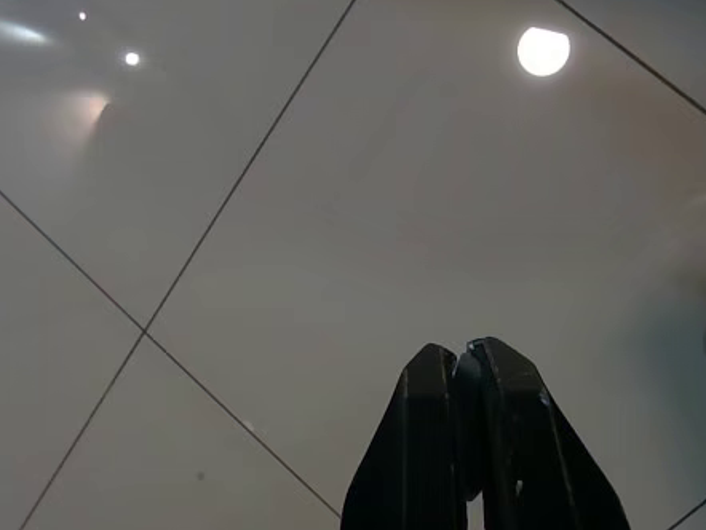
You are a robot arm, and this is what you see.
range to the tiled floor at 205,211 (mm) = 741
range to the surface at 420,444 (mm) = 77
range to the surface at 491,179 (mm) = 606
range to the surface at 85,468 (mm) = 885
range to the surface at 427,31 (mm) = 608
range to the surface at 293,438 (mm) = 747
